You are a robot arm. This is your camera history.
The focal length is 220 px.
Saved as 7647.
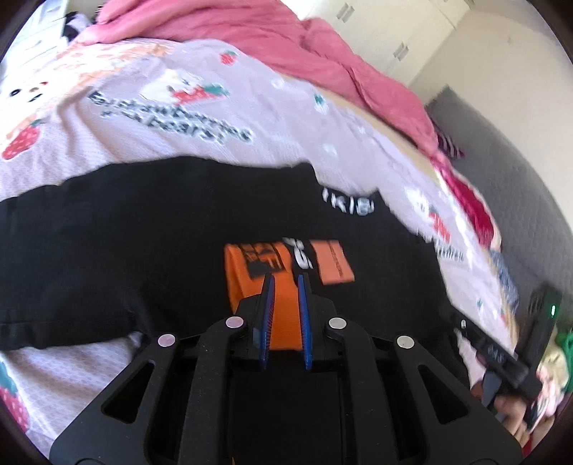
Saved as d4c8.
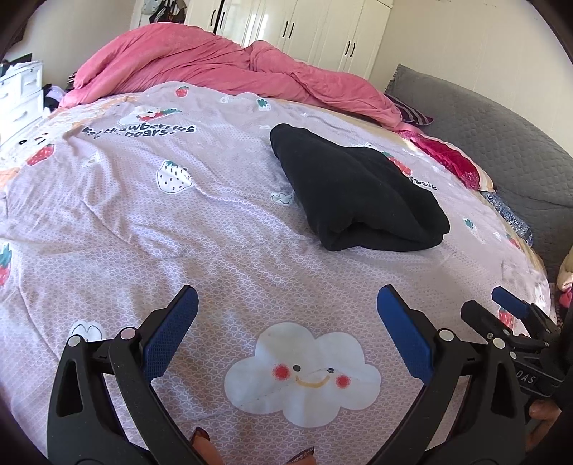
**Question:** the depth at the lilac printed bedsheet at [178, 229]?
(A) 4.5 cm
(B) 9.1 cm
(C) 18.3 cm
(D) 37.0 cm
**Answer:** (C) 18.3 cm

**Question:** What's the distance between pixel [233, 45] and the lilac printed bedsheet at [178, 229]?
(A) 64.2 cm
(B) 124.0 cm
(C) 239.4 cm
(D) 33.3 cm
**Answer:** (B) 124.0 cm

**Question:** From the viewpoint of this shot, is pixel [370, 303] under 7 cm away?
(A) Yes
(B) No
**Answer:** (B) No

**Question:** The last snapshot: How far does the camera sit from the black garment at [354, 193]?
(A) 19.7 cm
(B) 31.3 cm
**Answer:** (A) 19.7 cm

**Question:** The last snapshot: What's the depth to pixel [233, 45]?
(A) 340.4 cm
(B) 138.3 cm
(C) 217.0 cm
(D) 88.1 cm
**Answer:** (D) 88.1 cm

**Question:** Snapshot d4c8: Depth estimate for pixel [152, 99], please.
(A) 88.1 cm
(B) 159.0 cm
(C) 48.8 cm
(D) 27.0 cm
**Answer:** (C) 48.8 cm

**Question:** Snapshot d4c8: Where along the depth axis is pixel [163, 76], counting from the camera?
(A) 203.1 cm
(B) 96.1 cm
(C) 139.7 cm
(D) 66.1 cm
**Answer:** (D) 66.1 cm

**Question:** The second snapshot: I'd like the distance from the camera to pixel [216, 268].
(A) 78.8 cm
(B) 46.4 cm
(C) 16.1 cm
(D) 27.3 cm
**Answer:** (C) 16.1 cm

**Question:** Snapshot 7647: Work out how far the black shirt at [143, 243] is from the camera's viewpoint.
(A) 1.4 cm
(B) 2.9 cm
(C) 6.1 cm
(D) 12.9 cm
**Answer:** (D) 12.9 cm

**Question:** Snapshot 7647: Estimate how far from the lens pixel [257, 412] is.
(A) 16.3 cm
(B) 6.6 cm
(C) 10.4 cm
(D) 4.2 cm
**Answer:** (C) 10.4 cm

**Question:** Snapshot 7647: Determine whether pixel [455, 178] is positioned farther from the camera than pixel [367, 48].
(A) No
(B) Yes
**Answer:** (A) No

